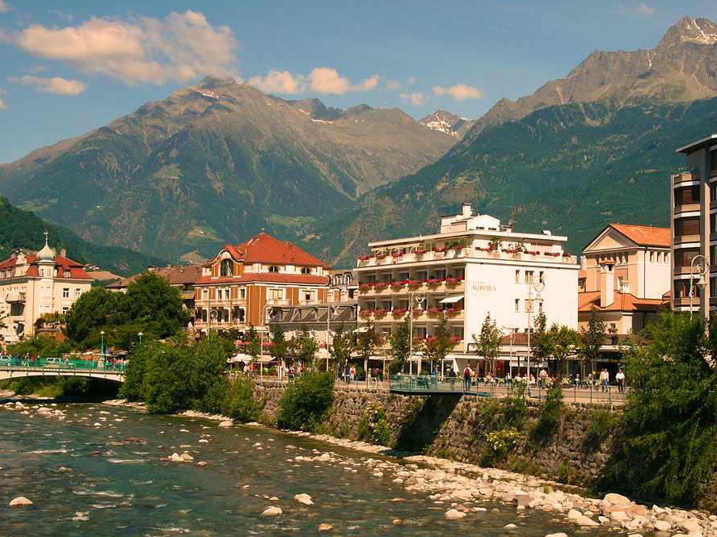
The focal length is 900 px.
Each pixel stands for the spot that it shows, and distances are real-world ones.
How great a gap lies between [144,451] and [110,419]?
817 inches

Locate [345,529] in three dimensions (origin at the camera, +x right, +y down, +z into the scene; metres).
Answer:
(-0.53, 10.74, 37.05)

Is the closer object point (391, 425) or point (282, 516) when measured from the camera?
point (282, 516)

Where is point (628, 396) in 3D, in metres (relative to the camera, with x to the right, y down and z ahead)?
(12.33, 5.83, 40.90)

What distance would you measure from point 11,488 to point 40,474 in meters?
4.17

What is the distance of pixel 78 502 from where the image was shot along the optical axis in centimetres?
4165

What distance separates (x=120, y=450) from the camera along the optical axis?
5851cm

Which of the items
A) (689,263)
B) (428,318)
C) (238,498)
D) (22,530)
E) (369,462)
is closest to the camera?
(22,530)

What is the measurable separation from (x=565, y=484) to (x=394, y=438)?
53.6 ft

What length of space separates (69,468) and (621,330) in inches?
1917

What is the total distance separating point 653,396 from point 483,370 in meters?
33.7

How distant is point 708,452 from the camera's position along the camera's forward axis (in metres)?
36.8

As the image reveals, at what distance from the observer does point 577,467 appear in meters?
44.1

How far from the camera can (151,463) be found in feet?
174

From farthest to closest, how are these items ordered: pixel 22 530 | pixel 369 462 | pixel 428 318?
pixel 428 318 → pixel 369 462 → pixel 22 530

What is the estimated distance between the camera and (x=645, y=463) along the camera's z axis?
4010 cm

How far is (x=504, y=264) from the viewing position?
78.6m

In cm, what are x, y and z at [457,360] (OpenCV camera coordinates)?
(823, 769, 7502)

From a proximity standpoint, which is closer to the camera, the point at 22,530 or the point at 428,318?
the point at 22,530

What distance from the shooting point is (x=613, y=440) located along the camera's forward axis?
140 ft

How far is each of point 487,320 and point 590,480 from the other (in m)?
28.0

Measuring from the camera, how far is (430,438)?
182 ft

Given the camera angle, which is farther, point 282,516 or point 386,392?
point 386,392
